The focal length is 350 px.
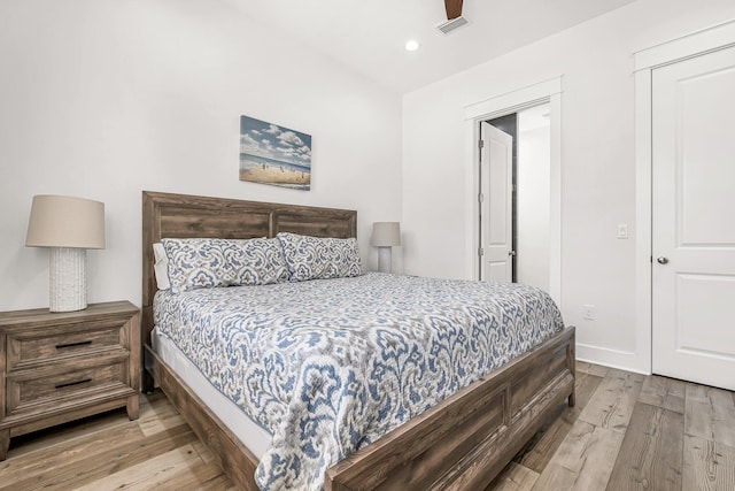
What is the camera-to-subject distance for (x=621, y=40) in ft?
9.12

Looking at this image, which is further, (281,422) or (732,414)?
(732,414)

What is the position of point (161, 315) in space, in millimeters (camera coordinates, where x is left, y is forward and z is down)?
(1274, 2154, 433)

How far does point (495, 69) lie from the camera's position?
3.54 meters

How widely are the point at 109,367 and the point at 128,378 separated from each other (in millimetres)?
118

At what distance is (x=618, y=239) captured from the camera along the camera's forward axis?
2.79m

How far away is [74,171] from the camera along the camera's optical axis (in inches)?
84.7

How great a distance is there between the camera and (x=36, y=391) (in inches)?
67.3

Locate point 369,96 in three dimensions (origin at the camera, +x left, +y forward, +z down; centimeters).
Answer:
(-2, 400, -171)

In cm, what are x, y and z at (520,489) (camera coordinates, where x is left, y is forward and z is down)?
(-62, 141, 98)

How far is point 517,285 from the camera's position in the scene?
7.51ft

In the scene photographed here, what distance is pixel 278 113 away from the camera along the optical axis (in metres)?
3.16

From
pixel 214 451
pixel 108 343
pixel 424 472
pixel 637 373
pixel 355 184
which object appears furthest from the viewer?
pixel 355 184

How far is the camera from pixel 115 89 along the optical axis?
230 cm

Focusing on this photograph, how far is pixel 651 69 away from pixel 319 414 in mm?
3368

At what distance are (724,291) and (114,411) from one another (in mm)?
4012

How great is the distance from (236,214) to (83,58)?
1334 mm

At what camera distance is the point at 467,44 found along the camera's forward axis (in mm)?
3293

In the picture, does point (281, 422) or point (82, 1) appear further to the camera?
point (82, 1)

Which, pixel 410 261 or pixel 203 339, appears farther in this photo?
pixel 410 261

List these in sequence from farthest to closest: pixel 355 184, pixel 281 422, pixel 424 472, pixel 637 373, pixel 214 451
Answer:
pixel 355 184
pixel 637 373
pixel 214 451
pixel 424 472
pixel 281 422

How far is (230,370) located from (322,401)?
1.70 ft

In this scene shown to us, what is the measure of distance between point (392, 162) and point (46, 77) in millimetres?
3111
